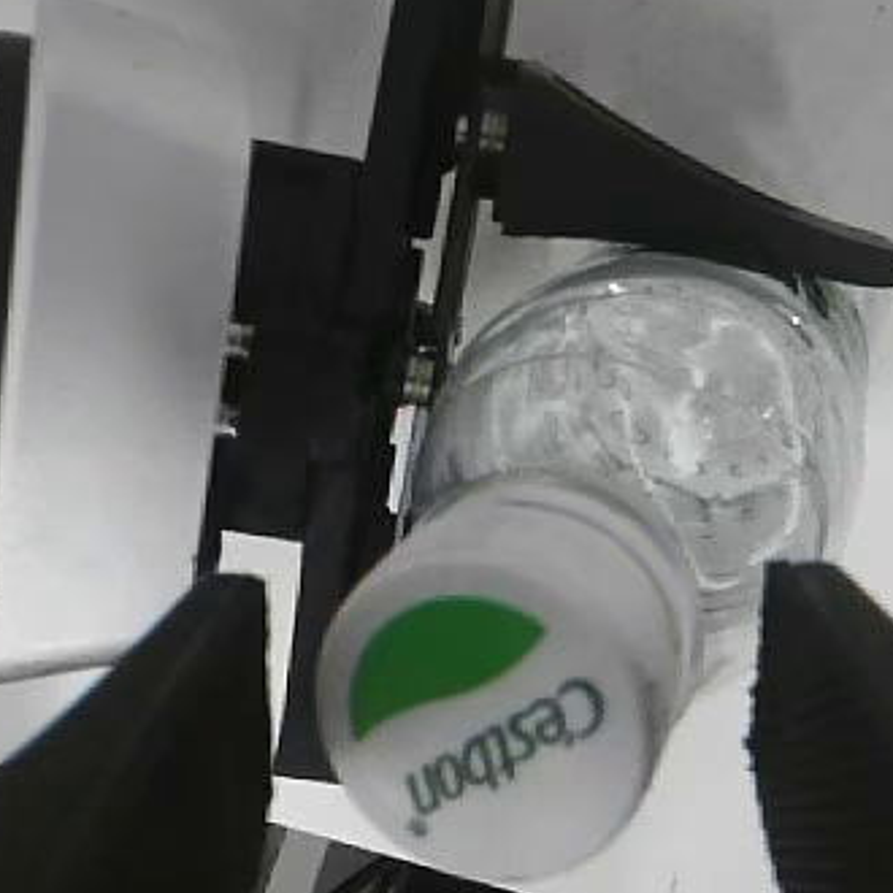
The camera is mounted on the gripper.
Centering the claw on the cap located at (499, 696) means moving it 0.2 centimetres left and 0.4 centimetres down.
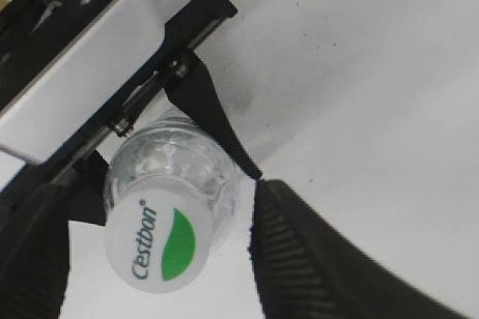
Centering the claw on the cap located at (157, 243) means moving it 0.1 centimetres left and 3.2 centimetres down.
